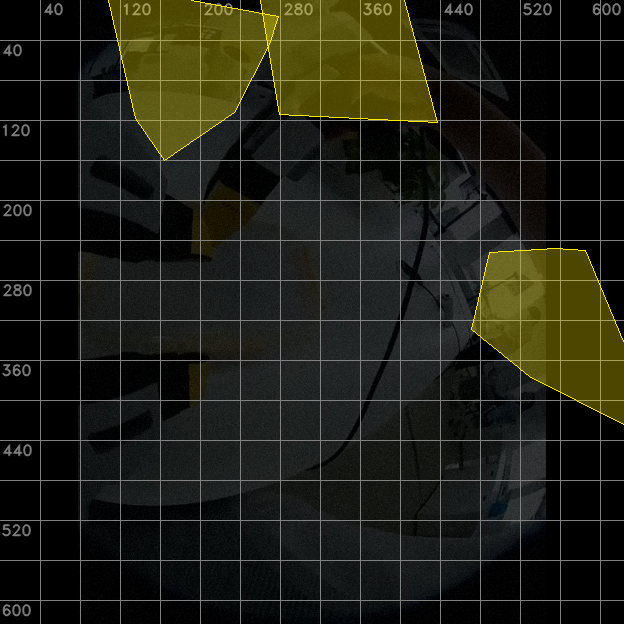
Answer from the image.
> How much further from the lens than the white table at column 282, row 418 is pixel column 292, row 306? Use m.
0.065 m.
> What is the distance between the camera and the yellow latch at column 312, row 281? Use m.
0.283 m.
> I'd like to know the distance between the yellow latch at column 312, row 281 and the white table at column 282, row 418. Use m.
0.181 m.
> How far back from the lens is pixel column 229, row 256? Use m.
0.222 m.
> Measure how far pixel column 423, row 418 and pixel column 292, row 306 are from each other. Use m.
2.182 m.
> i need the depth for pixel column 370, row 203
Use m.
0.487 m.
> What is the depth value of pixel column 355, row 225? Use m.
0.463 m.
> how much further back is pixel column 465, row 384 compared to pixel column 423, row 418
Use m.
0.501 m.
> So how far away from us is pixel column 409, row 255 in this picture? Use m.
0.630 m.
